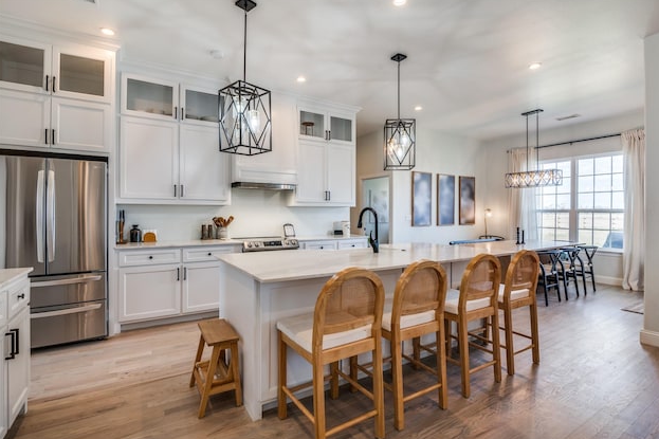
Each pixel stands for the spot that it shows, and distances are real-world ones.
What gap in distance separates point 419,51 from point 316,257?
229 centimetres

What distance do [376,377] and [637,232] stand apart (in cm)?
565

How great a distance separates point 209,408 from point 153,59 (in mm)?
3447

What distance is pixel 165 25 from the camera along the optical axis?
3003 mm

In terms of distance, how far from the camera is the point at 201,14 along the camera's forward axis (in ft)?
9.16

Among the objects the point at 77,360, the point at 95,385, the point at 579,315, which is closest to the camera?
the point at 95,385

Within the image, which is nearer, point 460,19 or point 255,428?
point 255,428

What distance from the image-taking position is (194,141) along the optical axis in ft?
13.4

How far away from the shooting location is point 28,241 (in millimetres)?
2989

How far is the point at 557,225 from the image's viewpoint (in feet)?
21.2

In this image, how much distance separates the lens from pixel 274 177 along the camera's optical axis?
4.51m

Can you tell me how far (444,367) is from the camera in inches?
84.1

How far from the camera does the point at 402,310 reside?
199 centimetres

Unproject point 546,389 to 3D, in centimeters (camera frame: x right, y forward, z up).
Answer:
(149, 236, -117)

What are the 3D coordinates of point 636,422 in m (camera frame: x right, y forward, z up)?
(1.79, 2.00, -1.19)

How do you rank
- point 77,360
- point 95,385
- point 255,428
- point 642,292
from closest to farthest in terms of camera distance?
point 255,428
point 95,385
point 77,360
point 642,292

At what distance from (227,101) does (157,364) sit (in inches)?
118

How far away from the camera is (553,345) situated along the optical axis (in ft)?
10.4

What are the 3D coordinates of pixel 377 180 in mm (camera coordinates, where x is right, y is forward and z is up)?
(940, 6794, 772)

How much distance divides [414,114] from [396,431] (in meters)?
4.77

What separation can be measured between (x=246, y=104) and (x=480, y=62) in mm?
2617

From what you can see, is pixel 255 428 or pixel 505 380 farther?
pixel 505 380

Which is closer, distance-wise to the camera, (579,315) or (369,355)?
(369,355)
